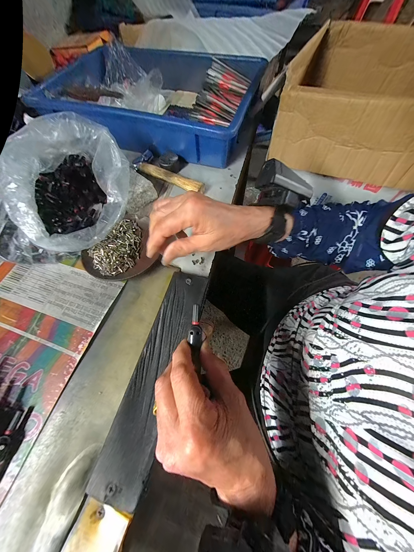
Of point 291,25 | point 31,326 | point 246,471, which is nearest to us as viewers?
point 246,471

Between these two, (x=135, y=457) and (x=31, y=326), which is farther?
(x=31, y=326)

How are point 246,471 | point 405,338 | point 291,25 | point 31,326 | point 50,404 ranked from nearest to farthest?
point 246,471, point 405,338, point 50,404, point 31,326, point 291,25

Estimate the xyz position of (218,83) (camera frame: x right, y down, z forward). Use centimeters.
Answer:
(2.5, -42.7, 42.0)

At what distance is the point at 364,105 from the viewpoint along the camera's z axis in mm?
282

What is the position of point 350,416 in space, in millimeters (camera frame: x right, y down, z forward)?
(128, 126, 169)

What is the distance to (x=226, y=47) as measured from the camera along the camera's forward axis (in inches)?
18.82

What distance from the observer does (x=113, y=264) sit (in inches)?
10.20

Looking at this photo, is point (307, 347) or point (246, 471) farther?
point (307, 347)

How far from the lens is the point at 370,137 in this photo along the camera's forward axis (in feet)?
0.99

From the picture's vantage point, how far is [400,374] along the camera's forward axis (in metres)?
0.15

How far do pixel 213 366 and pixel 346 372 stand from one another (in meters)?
0.13

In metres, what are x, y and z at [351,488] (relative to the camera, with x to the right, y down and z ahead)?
(0.116, 0.170, 0.151)

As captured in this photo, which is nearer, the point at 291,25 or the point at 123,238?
the point at 123,238

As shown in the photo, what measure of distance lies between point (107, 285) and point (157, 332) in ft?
0.34

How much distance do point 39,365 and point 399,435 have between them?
35.0 centimetres

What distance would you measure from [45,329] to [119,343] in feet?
0.34

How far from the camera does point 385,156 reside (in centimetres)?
30.9

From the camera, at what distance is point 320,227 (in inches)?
10.07

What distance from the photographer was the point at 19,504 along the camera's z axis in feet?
0.56

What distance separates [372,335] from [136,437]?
243mm

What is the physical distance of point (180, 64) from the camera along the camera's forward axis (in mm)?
442

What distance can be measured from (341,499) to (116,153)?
48.2cm
